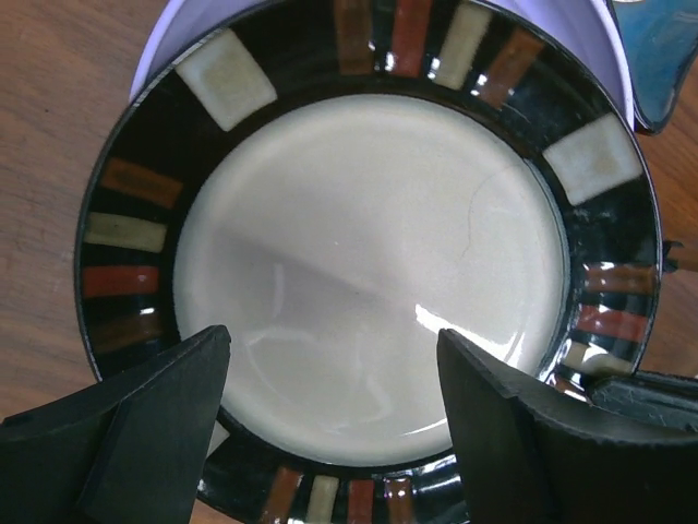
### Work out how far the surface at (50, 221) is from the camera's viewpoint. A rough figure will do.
about 18 cm

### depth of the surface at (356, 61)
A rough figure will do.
about 15 cm

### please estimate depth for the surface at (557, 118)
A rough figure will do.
about 16 cm

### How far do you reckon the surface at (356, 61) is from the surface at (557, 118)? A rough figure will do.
about 8 cm

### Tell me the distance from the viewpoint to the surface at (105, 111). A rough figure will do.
about 18 cm

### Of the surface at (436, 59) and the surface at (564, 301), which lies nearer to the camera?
the surface at (436, 59)

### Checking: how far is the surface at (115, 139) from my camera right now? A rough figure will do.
about 14 cm

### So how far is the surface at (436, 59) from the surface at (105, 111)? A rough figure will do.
about 14 cm

